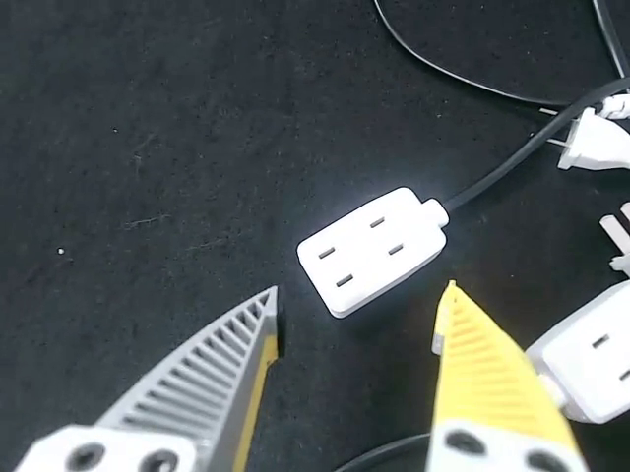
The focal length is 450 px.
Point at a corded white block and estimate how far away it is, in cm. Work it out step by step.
Position in the image: (372, 248)
Opposite edges: (314, 284), (442, 206)
Size in the image = √((442 − 314)² + (284 − 206)²) = 150 px
Real size ≈ 5.6 cm
Distance = focal length × real size ÷ size in the image = 450 × 5.6 ÷ 150 = 16.8 cm
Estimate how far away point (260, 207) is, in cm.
18.8
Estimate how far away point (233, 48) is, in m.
0.211
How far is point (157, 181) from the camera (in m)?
0.195
